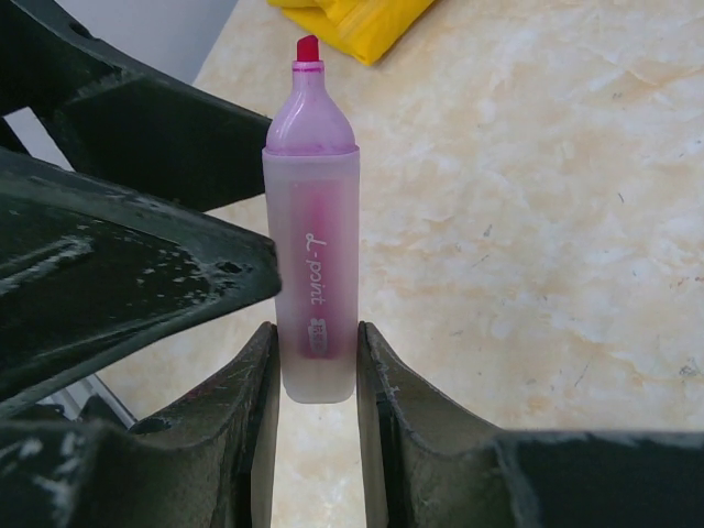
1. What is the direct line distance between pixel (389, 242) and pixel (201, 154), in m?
0.281 metres
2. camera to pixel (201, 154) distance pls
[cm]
14.2 centimetres
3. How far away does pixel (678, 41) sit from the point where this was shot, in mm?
345 millimetres
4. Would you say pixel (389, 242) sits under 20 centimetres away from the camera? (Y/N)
N
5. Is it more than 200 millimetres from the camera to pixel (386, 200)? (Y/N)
Y
